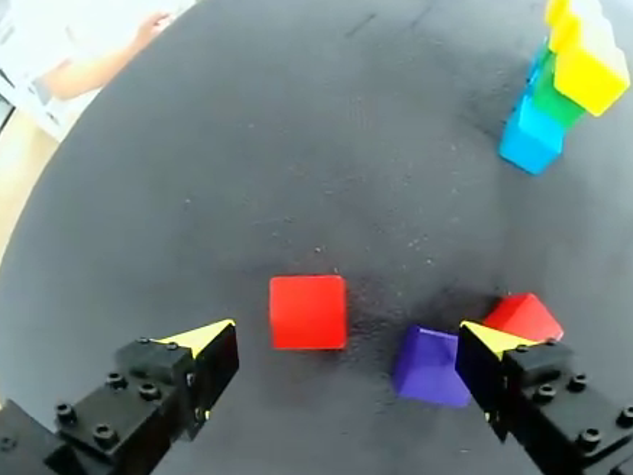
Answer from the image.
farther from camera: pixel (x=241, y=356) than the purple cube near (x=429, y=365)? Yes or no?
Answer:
Yes
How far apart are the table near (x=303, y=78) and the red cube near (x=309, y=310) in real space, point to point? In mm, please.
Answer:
150
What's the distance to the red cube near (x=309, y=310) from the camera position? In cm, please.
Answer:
12.0
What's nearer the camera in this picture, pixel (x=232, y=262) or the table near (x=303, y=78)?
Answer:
pixel (x=232, y=262)
